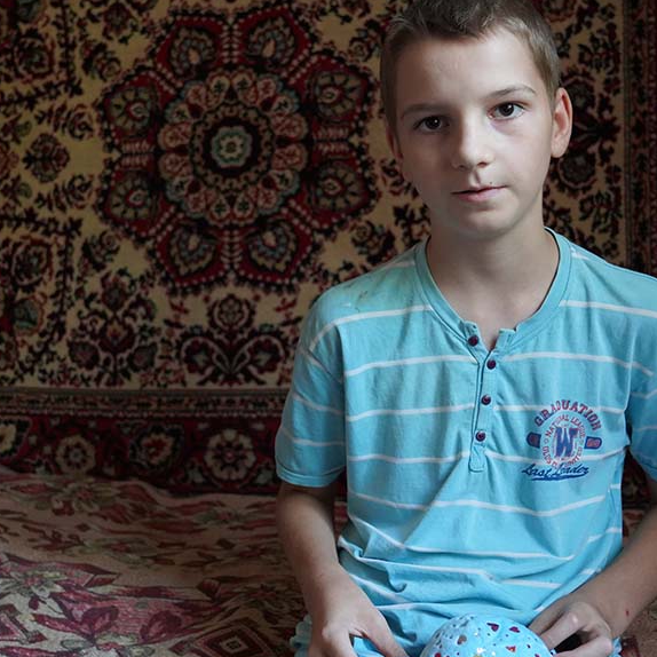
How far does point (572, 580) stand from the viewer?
1.14 meters

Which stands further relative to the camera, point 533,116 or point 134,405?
point 134,405

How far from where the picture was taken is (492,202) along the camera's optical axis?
1.09 m

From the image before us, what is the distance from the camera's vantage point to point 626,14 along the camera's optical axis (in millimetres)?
2317

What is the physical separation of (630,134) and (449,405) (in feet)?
4.52

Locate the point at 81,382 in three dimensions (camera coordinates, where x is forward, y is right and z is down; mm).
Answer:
(2625, -615, 136)

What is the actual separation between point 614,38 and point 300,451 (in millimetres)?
1477

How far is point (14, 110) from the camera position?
2662 millimetres

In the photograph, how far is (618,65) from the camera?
2.32 meters

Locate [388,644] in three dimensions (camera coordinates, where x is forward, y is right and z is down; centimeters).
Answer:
(102, 6, 30)

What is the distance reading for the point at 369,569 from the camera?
45.4 inches

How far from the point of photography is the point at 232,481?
8.33 ft

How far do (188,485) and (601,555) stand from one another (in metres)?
1.54

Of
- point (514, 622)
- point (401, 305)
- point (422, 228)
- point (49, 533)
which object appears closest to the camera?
point (514, 622)

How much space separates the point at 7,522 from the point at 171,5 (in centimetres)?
129

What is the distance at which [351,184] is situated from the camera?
2457mm

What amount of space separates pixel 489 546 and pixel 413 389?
0.60 feet

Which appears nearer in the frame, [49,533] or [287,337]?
[49,533]

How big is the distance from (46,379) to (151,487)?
428 millimetres

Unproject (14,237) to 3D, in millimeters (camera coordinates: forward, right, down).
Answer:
(2667, -798, -231)

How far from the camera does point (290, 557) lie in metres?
1.22

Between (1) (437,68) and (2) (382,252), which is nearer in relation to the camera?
(1) (437,68)

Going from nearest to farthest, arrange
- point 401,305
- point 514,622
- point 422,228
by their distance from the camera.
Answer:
point 514,622
point 401,305
point 422,228
